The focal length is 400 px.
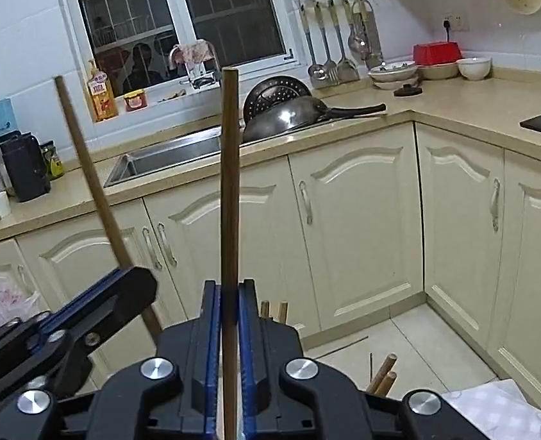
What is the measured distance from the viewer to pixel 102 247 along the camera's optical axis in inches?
42.97

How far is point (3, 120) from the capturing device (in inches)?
49.79

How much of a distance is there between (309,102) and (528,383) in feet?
3.641

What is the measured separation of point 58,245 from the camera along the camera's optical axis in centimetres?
105.5

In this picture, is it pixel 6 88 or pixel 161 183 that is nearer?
pixel 161 183

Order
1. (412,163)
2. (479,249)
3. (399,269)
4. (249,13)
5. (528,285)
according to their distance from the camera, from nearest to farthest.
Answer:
(528,285), (479,249), (412,163), (399,269), (249,13)

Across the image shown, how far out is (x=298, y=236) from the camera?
122.5 centimetres

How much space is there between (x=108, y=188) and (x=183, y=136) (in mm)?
512

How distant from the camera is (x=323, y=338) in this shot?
1.415 m

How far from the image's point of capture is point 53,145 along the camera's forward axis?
1407 millimetres

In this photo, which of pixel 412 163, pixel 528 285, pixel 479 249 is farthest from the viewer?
pixel 412 163

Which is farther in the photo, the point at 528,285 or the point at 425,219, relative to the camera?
the point at 425,219

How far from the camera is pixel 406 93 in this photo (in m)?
1.365

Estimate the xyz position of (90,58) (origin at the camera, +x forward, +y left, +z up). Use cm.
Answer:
(144.4, 74.9, 67.9)

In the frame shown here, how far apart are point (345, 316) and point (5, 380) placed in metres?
1.374

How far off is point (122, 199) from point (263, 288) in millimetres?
525

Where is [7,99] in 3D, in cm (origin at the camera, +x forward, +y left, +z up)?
(126.9, 104.0, 47.1)

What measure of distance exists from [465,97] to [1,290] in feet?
5.230

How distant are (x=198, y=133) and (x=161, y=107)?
8.68 inches

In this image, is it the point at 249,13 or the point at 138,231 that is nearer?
the point at 138,231

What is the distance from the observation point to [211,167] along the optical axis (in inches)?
42.56

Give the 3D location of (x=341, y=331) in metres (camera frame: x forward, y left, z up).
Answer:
(1.425, -0.271, -0.414)

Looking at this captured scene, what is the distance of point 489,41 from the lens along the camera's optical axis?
4.355 ft
